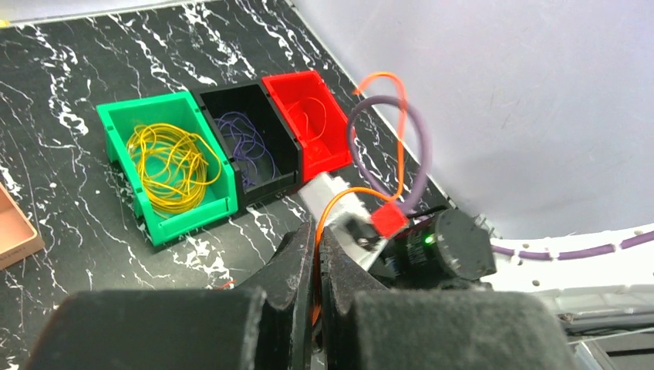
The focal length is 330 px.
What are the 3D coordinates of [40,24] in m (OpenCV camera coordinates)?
(-0.427, -0.249, 0.501)

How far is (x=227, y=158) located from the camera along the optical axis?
45.6 centimetres

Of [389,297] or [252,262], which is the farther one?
[252,262]

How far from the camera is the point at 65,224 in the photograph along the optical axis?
406mm

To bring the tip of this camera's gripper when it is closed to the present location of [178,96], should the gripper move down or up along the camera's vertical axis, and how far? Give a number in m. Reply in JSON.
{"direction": "up", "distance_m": 0.145}

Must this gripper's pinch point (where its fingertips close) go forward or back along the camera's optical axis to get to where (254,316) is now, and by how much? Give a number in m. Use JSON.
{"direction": "back", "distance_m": 0.113}

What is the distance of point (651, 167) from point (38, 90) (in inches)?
36.62

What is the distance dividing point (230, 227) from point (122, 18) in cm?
41.8

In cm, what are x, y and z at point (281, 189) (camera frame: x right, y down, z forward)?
(-6.2, 0.2, 53.2)

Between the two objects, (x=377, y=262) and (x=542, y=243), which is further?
(x=542, y=243)

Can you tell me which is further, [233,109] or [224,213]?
[233,109]

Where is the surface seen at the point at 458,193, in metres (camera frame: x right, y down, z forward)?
(0.321, 0.011, 0.777)

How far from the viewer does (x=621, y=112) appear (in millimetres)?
517

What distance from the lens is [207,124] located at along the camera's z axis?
18.49 inches

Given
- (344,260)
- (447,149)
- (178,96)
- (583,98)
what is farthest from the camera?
(447,149)

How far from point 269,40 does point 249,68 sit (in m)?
0.11

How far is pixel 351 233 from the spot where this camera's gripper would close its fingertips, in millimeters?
69

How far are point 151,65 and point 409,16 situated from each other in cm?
49.8

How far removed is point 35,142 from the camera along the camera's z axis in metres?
0.43

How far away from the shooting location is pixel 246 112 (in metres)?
0.59

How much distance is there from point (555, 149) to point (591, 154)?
5.2 cm

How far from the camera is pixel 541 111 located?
58.9cm

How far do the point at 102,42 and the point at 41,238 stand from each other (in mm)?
338

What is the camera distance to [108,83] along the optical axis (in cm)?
50.9

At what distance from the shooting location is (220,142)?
46.1 centimetres

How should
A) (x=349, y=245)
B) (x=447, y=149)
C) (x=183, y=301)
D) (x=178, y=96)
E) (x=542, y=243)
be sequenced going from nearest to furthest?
(x=183, y=301) < (x=349, y=245) < (x=542, y=243) < (x=178, y=96) < (x=447, y=149)

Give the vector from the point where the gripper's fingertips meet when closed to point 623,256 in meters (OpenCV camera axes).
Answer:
(0.262, 0.041, 0.133)
